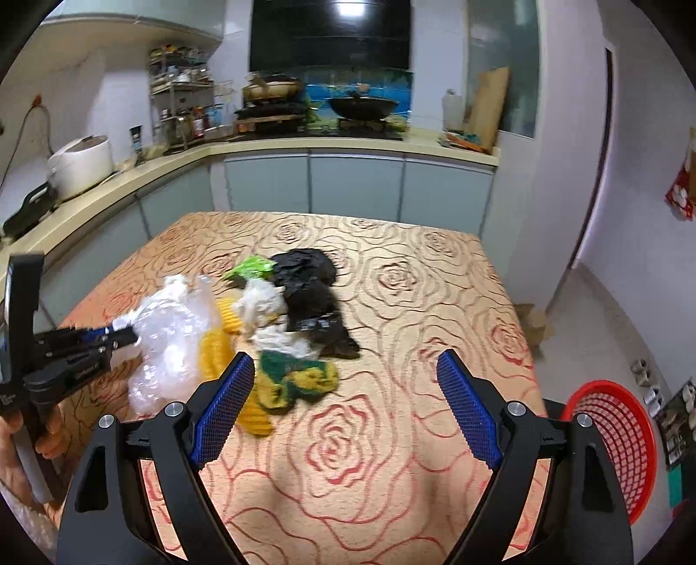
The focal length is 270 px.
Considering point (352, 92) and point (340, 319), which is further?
point (352, 92)

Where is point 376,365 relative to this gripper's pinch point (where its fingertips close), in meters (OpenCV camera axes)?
(0.028, 0.038, 0.112)

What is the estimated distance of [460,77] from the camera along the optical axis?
1060mm

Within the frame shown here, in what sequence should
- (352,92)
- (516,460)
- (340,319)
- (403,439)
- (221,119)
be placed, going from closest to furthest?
(516,460)
(403,439)
(340,319)
(352,92)
(221,119)

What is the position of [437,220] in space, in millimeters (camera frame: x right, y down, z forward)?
(380, -270, 1051)

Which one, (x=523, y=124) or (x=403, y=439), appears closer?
(x=403, y=439)

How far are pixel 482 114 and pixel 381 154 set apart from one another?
0.512 m

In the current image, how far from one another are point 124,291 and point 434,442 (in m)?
0.452

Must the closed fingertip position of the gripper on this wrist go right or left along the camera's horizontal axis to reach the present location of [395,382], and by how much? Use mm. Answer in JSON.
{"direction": "right", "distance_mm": 43}

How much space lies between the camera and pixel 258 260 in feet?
1.118

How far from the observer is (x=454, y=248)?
1.416ft

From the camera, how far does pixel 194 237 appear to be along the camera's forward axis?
45.3 centimetres

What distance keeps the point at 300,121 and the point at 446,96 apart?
81.3 cm

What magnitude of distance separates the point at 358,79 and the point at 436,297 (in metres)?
1.405

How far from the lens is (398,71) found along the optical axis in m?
1.096

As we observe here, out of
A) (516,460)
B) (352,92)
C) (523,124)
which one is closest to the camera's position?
(516,460)

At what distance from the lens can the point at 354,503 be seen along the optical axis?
0.456 ft

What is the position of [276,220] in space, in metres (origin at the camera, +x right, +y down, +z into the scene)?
(-0.136, -0.126, 0.499)

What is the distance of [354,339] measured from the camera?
0.879ft

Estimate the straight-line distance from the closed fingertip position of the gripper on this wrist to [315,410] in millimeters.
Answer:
102

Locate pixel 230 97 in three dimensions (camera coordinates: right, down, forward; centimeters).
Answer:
(-67.8, -110.0, 117.5)

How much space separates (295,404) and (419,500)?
0.415 ft

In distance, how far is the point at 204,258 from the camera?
15.29 inches

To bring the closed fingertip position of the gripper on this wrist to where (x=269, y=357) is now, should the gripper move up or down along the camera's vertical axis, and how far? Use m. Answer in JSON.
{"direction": "down", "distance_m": 0.022}

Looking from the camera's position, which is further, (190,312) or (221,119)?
(221,119)

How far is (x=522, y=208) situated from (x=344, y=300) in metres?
0.782

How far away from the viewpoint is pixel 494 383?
0.715 feet
